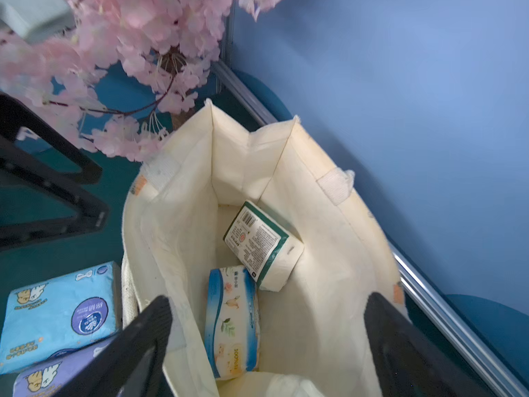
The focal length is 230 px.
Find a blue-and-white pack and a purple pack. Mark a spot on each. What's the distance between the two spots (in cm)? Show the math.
Blue-and-white pack: at (64, 311), depth ≈ 34.4 cm
Purple pack: at (39, 382), depth ≈ 30.3 cm
Gap in the image plane ≈ 6.5 cm
Depth gap = 34.4 − 30.3 = 4.1 cm
Distance = √(gap in the image plane² + depth gap²) = √(6.5² + 4.1²) = 7.7 cm
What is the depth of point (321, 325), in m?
0.311
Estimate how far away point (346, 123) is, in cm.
47.6
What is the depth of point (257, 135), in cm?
29.9
